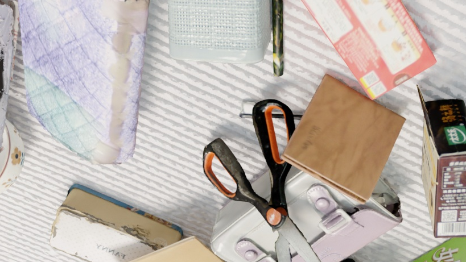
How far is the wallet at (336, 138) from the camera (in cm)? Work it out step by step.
Edges: (302, 115), (386, 161)
Real size ≈ 10.0 cm
Size in pixels = √((386 - 302)² + (161 - 115)²) = 96 px
Focal length ≈ 520 px
Depth = focal length · real size / size in pixels = 520 · 10.0 / 96 = 54.2 cm
